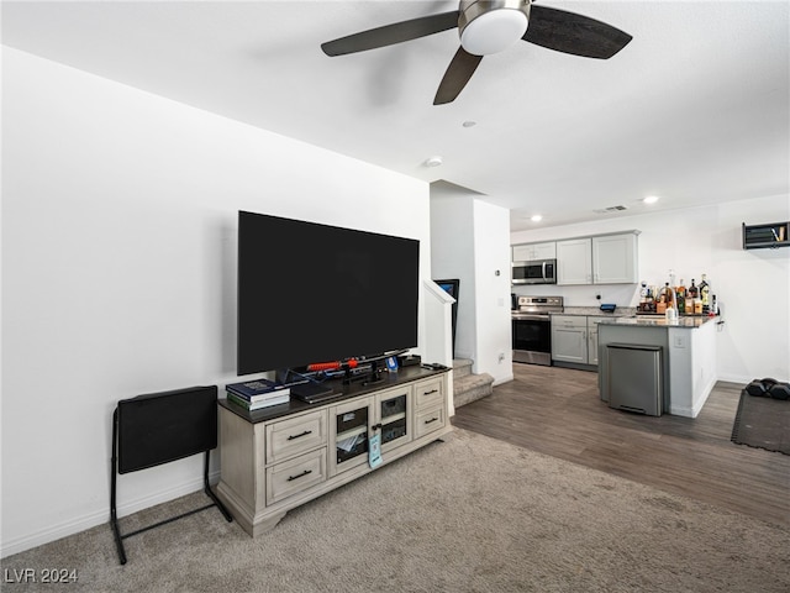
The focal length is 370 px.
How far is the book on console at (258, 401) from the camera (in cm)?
212.4
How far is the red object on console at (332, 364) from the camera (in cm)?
268.0
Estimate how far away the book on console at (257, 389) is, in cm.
215.8
